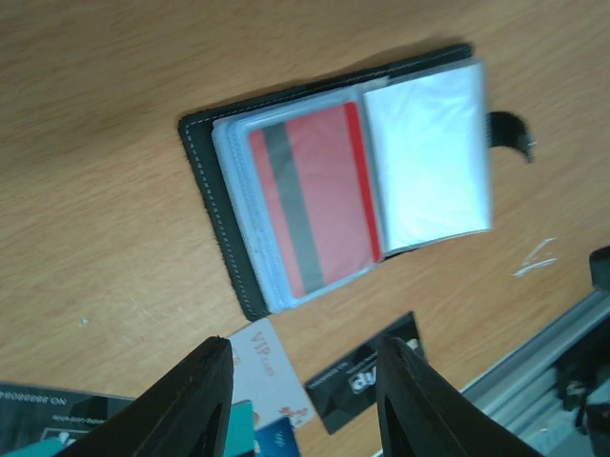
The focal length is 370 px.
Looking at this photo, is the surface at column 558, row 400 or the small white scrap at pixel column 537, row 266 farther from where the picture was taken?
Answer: surface at column 558, row 400
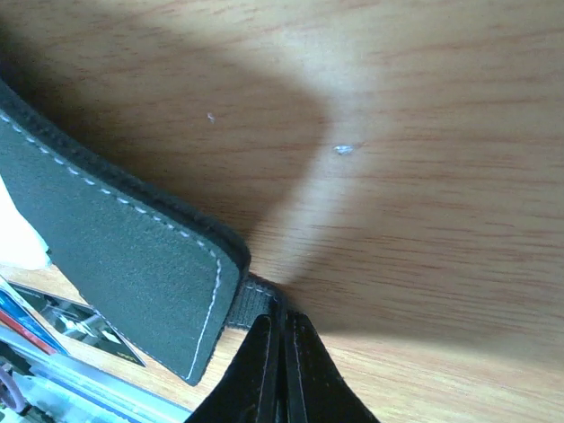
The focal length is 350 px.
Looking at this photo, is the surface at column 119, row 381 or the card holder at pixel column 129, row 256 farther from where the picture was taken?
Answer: surface at column 119, row 381
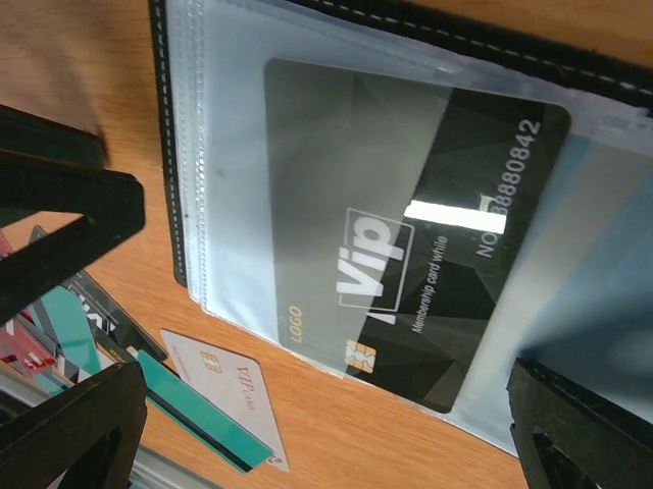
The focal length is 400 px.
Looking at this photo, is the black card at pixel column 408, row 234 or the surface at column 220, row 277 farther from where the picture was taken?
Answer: surface at column 220, row 277
